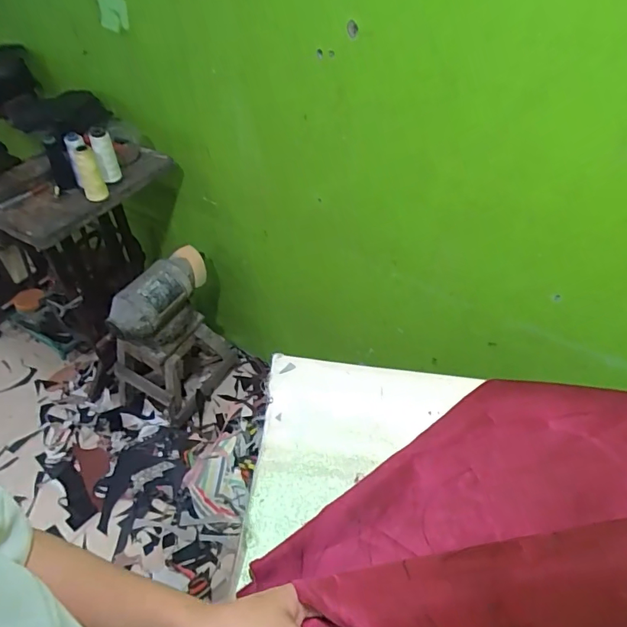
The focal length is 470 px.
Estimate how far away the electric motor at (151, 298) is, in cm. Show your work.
Endpoints: (114, 332), (203, 258)
True size ≈ 29.6 cm
Apparent size = √((203 − 114)² + (332 − 258)²) = 116 px
Distance = focal length × true size ÷ apparent size = 470 × 29.6 ÷ 116 = 119.9 cm
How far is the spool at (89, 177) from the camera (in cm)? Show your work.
Endpoints: (78, 146), (100, 202)
True size ≈ 12.4 cm
Apparent size = √((100 − 78)² + (202 − 146)²) = 60 px
Distance = focal length × true size ÷ apparent size = 470 × 12.4 ÷ 60 = 97.1 cm
